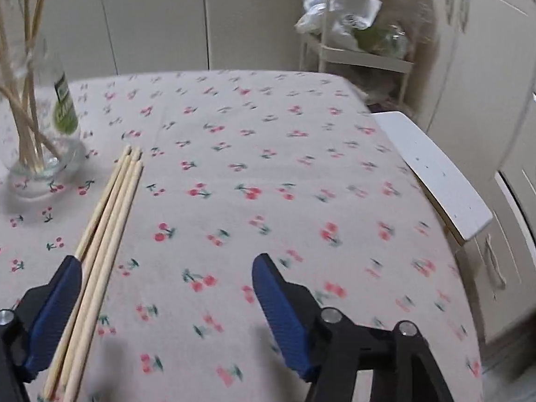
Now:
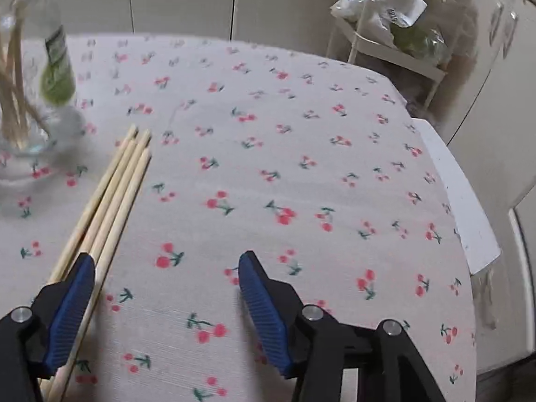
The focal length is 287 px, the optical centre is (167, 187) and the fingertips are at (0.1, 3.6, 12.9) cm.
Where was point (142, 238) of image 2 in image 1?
[142, 226]
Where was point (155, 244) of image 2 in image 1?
[153, 231]
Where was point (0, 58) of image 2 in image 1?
[17, 100]
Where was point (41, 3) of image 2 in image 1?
[47, 56]
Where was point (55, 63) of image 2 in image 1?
[62, 101]
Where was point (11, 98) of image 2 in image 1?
[28, 132]
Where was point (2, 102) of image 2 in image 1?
[20, 136]
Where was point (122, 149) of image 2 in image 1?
[120, 164]
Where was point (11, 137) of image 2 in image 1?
[29, 164]
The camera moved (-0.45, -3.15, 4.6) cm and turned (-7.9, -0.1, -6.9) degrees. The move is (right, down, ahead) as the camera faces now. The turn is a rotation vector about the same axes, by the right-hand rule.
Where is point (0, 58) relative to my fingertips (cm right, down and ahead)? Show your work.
In image 1: (17, 100)
Lens distortion: too large to triangulate
Depth ≈ 12.6 cm
Right of the camera ≈ -9.1 cm
Down from the camera ≈ -7.1 cm
From the fingertips = (right, down, depth) - fingertips = (-9.1, -7.1, 12.6) - (0.1, 3.6, 12.9) = (-9.2, -10.7, -0.3) cm
If I closed now, would that point be between the fingertips? no
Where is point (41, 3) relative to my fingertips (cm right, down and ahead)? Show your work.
In image 1: (47, 56)
Lens distortion: too large to triangulate
Depth ≈ 12.8 cm
Right of the camera ≈ -7.3 cm
Down from the camera ≈ -10.6 cm
From the fingertips = (right, down, depth) - fingertips = (-7.3, -10.6, 12.8) - (0.1, 3.6, 12.9) = (-7.4, -14.2, -0.1) cm
If I closed now, would that point be between the fingertips? no
